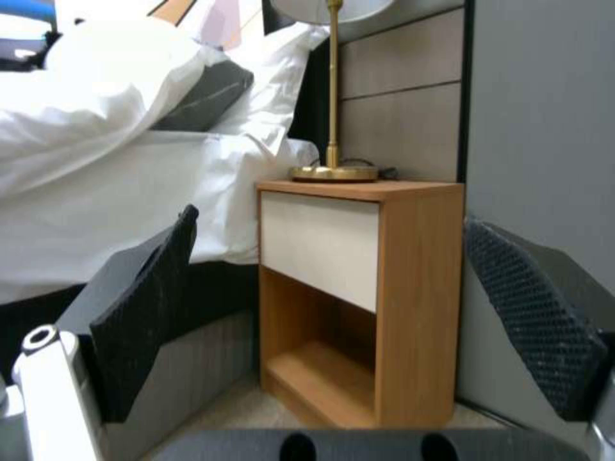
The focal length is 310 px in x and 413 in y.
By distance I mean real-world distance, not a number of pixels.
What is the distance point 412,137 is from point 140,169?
0.626 meters

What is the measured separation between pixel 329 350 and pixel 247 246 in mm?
338

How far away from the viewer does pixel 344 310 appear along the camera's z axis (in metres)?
0.985

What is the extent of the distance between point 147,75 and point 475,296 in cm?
77.4

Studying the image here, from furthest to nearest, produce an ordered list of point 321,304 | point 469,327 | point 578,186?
point 321,304 > point 469,327 > point 578,186

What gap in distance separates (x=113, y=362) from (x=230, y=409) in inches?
30.50

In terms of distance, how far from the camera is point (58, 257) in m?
0.493

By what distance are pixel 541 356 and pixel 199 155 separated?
670 mm

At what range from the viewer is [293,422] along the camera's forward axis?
74.2cm

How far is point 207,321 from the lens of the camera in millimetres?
733

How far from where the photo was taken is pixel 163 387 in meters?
0.680

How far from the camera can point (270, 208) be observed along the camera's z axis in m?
0.726

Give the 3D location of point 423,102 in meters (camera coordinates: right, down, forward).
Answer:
(0.288, -0.245, 0.767)

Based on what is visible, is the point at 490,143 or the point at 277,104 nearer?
the point at 490,143

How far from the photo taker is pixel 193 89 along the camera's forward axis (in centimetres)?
71.2

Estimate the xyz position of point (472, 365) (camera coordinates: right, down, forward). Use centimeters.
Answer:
(38.4, 23.1, 71.9)

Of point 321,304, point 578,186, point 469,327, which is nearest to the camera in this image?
point 578,186

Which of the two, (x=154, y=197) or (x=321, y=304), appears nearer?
(x=154, y=197)

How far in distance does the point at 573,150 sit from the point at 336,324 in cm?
67.8

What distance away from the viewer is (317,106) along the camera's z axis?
951 millimetres

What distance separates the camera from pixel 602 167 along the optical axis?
554 millimetres

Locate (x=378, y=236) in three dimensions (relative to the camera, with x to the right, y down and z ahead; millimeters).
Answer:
(114, 4, 504)

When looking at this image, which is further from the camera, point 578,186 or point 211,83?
point 211,83
